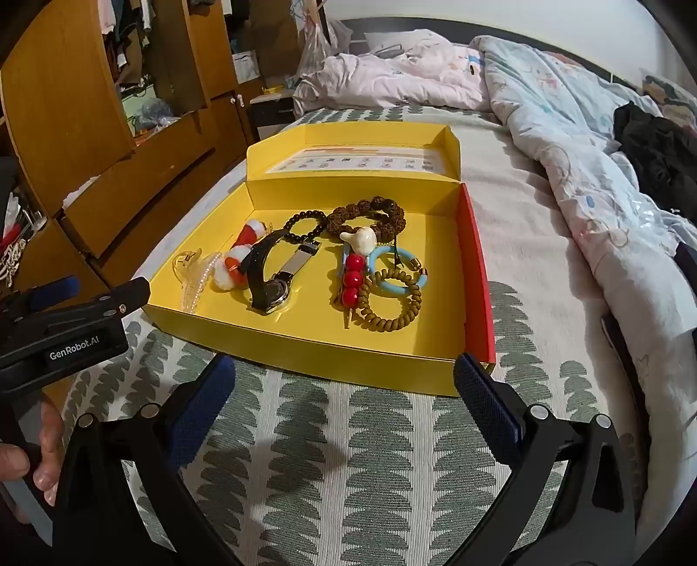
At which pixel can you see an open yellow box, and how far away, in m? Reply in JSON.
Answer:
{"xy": [330, 361], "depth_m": 0.184}

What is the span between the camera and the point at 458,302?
0.24 metres

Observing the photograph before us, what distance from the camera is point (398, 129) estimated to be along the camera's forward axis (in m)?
0.51

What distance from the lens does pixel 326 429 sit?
0.615 feet

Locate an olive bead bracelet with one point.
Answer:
(389,304)

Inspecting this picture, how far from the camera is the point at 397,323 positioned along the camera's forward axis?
0.23 meters

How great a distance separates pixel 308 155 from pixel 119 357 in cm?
46.4

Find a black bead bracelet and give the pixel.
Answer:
(304, 224)

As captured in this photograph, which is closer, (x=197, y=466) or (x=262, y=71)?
(x=197, y=466)

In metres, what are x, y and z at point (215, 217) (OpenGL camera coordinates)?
(-0.181, 0.089, -0.343)

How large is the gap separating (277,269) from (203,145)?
109.0 cm

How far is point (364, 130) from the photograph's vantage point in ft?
1.74

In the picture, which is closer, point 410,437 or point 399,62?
point 410,437

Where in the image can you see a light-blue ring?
(399, 270)

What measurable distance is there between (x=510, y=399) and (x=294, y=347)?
14.4 centimetres

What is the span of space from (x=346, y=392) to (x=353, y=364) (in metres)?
0.04

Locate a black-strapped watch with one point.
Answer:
(270,278)

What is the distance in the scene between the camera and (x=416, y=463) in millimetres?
158

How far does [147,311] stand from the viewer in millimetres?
237

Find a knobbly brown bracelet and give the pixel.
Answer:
(370, 215)

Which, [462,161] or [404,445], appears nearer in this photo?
[404,445]

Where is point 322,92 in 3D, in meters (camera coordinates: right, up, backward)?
(-0.080, 0.682, -0.812)

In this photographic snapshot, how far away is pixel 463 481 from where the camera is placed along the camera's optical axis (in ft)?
0.46
